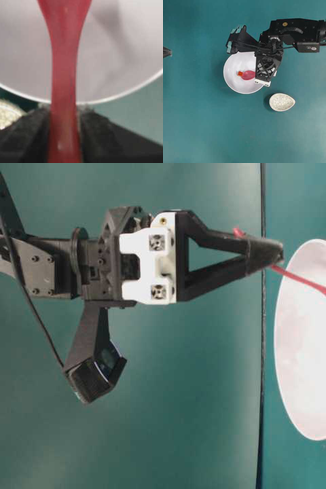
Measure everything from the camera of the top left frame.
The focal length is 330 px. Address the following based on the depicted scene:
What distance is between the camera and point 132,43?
0.200 m

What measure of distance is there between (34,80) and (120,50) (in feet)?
0.185

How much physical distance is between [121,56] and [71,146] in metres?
0.074

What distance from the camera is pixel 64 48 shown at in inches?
6.38

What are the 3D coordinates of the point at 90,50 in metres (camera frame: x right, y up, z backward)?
(0.006, 0.020, -0.214)

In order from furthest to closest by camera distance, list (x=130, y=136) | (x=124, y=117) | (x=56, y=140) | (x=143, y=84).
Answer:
(x=124, y=117), (x=143, y=84), (x=56, y=140), (x=130, y=136)

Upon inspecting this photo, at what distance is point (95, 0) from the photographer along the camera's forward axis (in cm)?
21.8

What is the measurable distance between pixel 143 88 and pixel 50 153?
13.5 cm

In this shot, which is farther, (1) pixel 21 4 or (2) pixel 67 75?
(1) pixel 21 4

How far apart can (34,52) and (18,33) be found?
0.017m

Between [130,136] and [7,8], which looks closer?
[130,136]

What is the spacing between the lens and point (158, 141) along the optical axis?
29.0cm

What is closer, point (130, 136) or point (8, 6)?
point (130, 136)

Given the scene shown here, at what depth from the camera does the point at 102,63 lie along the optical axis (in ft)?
0.676

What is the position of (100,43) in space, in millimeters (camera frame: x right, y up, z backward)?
(12, 24, -212)

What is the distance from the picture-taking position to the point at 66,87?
15.7cm

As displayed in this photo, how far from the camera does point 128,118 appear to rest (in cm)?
28.2

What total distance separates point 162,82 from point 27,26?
0.376 ft

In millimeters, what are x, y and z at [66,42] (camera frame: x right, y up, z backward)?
(-8, 19, -163)

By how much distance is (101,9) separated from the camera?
217 mm

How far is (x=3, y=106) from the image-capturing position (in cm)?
25.4

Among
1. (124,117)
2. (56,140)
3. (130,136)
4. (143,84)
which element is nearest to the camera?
(130,136)
